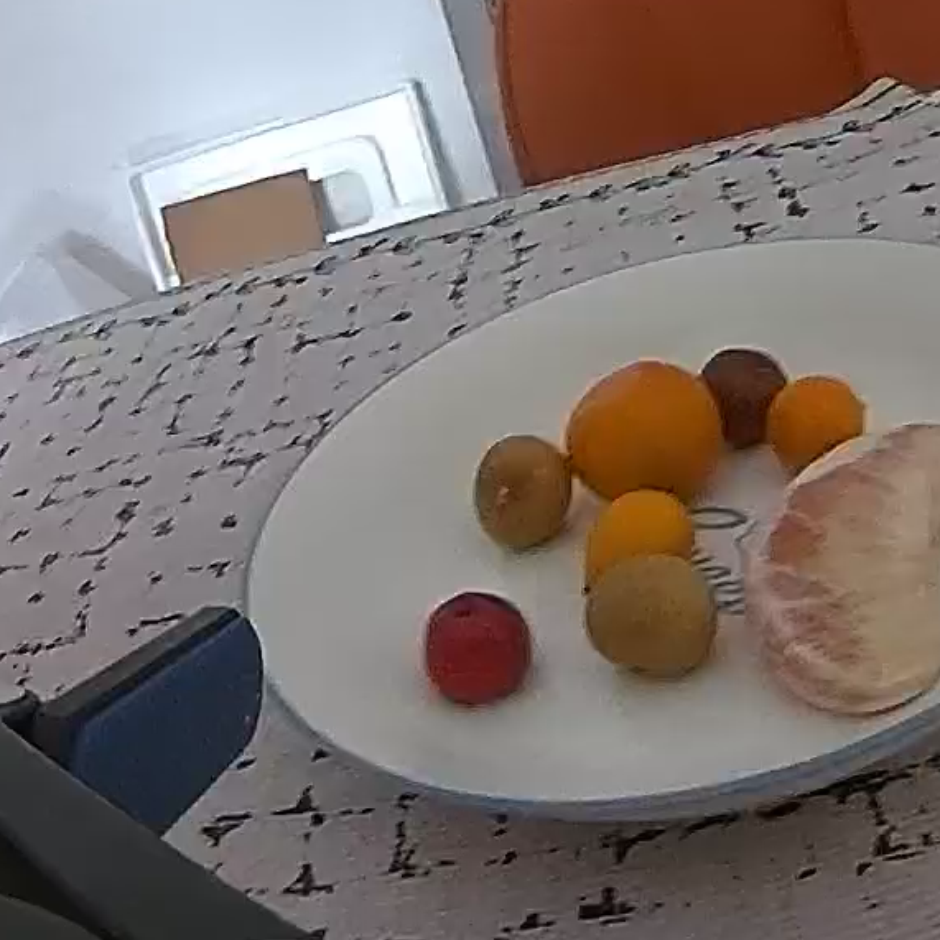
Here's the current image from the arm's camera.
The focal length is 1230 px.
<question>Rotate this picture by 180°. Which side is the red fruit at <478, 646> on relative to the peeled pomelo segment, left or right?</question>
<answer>right</answer>
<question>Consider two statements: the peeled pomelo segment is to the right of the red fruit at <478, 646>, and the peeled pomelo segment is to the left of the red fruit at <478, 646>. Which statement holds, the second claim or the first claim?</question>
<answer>the first claim</answer>
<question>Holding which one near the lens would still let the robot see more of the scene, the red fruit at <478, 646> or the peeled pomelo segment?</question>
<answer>the red fruit</answer>
